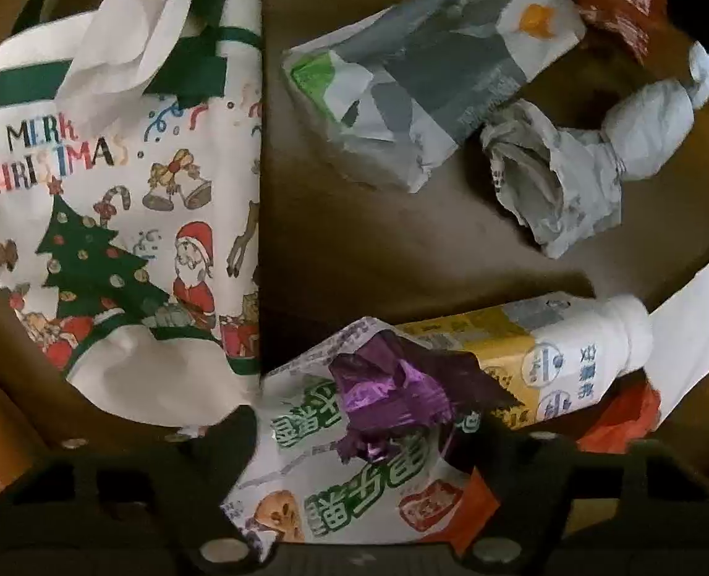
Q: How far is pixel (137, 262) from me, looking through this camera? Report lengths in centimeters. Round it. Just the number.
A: 18
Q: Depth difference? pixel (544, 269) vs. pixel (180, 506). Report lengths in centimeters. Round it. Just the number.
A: 14
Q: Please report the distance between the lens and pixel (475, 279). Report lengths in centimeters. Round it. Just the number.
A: 21
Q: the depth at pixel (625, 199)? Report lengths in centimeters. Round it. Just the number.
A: 21
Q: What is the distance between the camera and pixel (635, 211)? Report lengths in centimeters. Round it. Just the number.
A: 21
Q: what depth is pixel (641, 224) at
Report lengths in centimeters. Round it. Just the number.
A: 21
